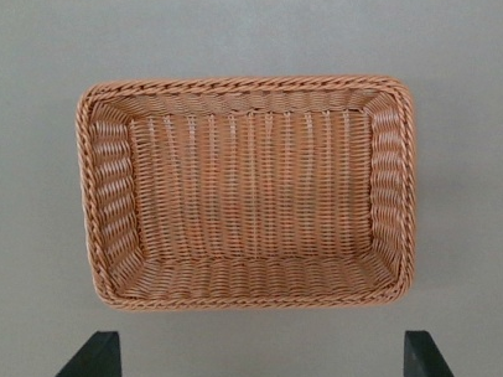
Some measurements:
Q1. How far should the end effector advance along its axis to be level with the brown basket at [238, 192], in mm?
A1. 386

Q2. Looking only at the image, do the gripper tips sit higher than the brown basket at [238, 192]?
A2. no

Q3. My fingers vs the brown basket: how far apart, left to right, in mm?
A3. 54 left

